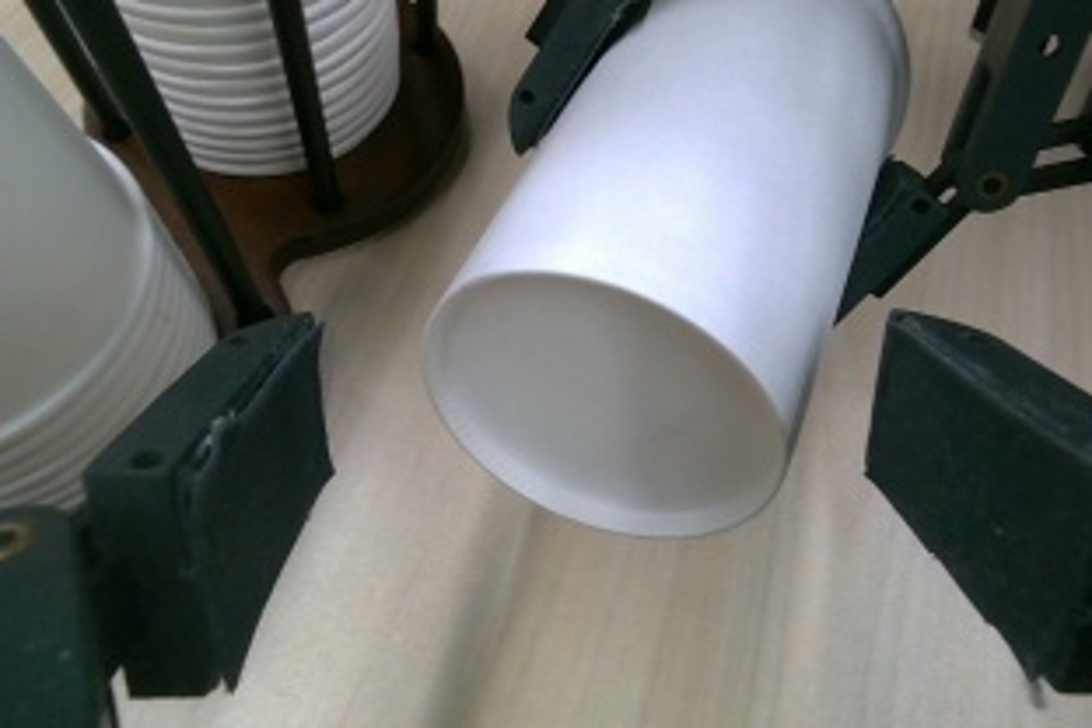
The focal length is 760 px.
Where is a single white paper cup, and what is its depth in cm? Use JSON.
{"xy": [670, 246], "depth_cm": 9.4}
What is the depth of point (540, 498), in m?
0.124
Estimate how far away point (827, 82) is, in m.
0.121
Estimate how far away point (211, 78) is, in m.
0.174
